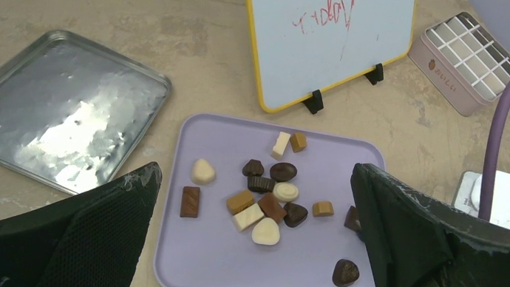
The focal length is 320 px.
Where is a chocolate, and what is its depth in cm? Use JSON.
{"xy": [264, 201], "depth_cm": 39.5}
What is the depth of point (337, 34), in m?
0.477
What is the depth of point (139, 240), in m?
0.124
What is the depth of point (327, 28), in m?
0.461
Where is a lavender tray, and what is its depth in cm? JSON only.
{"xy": [205, 261], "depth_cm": 36.0}
